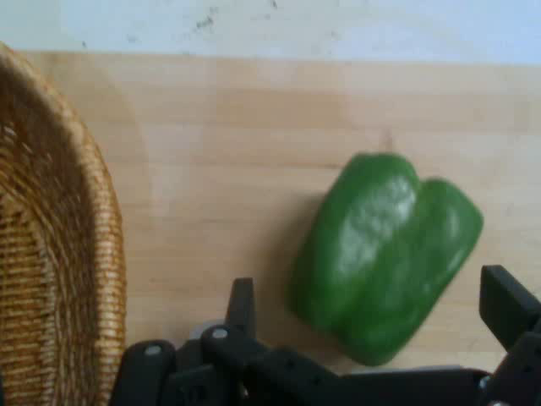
Set the gripper width for the pepper located at (x=385, y=255): how wide is it?
approx. 6.1 centimetres
Give me the depth of the pepper located at (x=385, y=255).
approx. 21.0 centimetres
